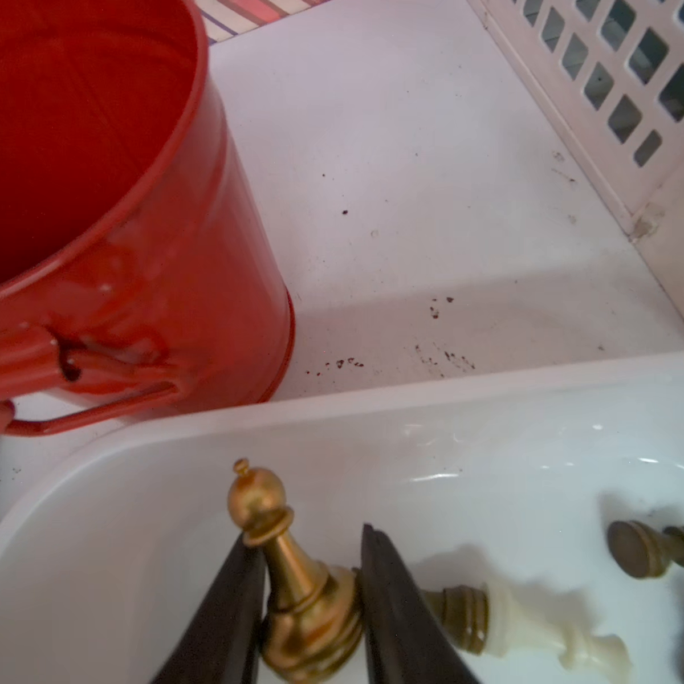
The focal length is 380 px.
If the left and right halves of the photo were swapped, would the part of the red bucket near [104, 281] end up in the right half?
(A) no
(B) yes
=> B
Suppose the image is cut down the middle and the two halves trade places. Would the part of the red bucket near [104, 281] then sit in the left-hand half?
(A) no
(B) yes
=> A
